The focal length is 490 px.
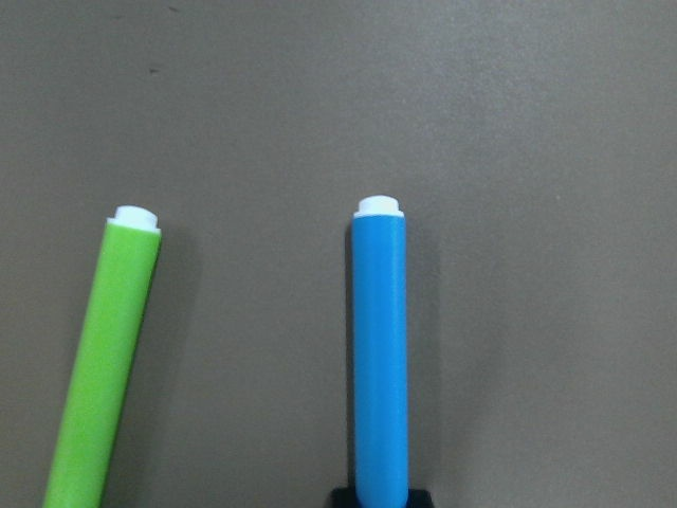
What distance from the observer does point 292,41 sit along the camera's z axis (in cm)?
15.9

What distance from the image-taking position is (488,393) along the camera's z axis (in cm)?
15.4

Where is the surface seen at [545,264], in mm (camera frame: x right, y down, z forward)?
(66, 4, 156)

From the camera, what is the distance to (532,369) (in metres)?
0.154

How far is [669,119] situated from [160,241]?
0.169 metres

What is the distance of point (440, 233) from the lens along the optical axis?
0.156 metres

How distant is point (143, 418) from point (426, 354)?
9.1 cm

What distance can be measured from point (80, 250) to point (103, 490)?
74 mm

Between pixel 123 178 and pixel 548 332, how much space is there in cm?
14.4

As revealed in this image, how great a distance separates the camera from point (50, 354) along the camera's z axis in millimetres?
153

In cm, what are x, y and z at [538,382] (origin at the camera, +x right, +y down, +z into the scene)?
(6.3, 4.1, 15.4)

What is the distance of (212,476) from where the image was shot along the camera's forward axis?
0.152 meters

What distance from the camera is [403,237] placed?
146 millimetres

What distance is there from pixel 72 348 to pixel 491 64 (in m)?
0.162

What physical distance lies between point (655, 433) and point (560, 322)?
46 millimetres

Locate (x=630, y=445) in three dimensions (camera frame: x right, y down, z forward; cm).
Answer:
(9.2, 6.1, 15.3)

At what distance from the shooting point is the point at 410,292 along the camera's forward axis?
15.5 cm

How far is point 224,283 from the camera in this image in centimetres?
15.5
